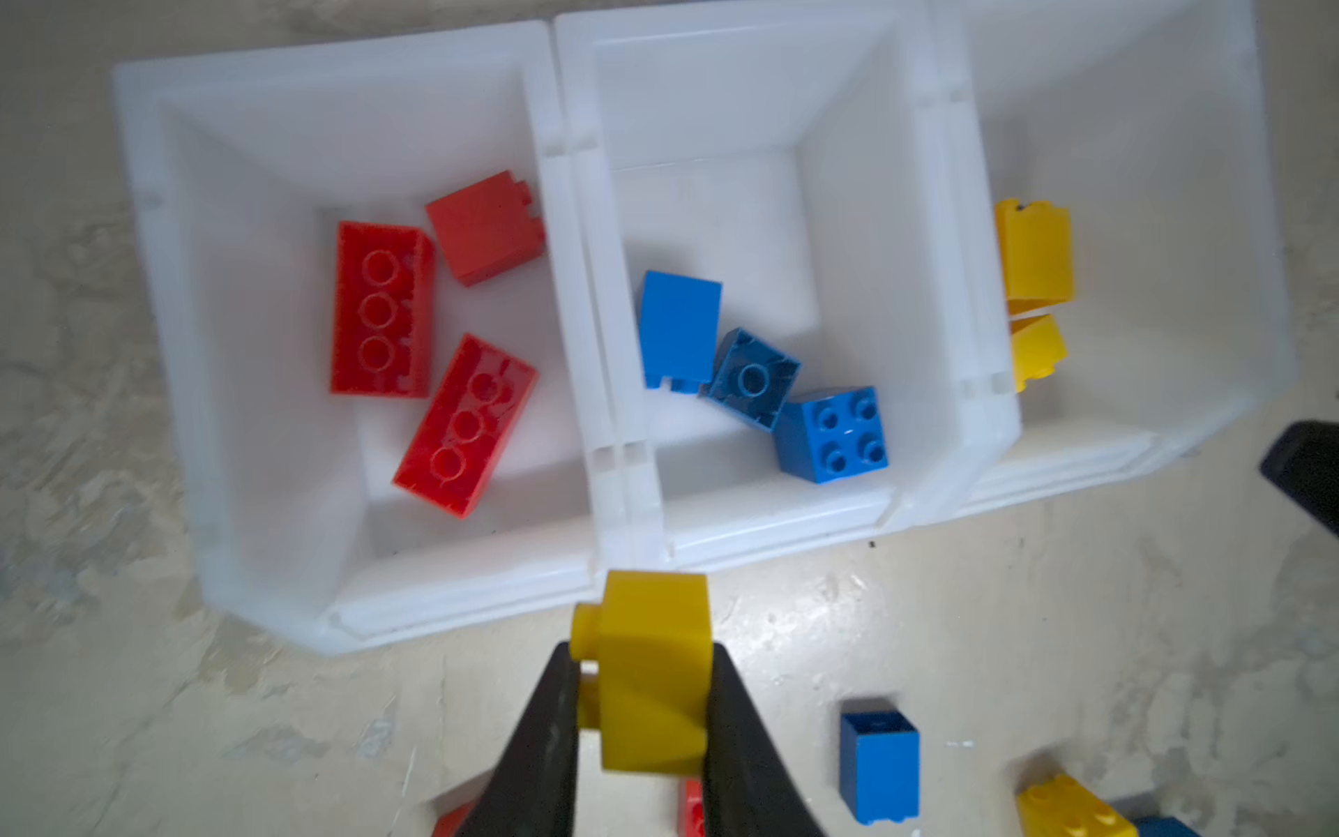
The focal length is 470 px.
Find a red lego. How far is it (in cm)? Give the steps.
Pixel: (490, 236)
Edge pixels: (441, 248), (528, 211)
Size in the image = sqrt((528 - 441)^2 + (248 - 211)^2) = 95 px
Real size ≈ 3.9 cm
Depth = focal length * real size / size in the image = 470 * 3.9 / 95 = 19.3 cm
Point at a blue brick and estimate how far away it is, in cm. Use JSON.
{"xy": [830, 428], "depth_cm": 18.3}
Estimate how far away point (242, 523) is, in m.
0.14
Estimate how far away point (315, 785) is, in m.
0.21
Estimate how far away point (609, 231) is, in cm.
13.9
